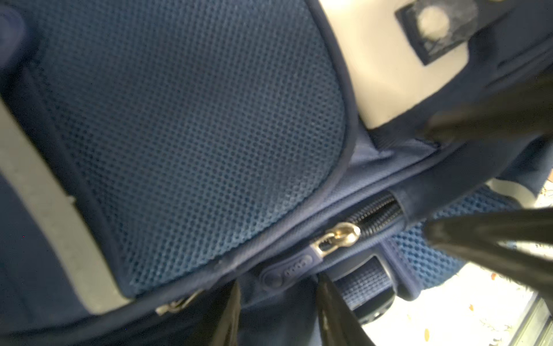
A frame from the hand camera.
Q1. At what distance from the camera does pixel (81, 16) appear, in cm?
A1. 7 cm

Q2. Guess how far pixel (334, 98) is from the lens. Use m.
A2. 0.08 m

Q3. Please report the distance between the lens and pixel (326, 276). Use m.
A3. 0.09 m

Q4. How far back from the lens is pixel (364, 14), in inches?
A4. 3 in

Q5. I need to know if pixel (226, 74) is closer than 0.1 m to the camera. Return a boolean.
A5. true

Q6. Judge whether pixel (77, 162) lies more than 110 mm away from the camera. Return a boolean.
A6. false

